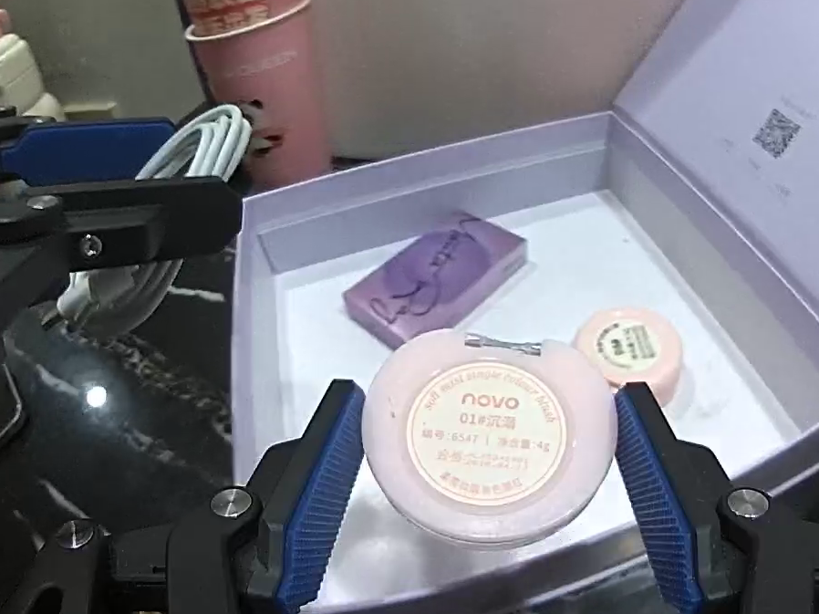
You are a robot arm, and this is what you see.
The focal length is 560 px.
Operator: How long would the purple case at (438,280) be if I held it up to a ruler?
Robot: I make the purple case at (438,280) about 91 mm.
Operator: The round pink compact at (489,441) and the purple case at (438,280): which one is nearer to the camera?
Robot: It's the round pink compact.
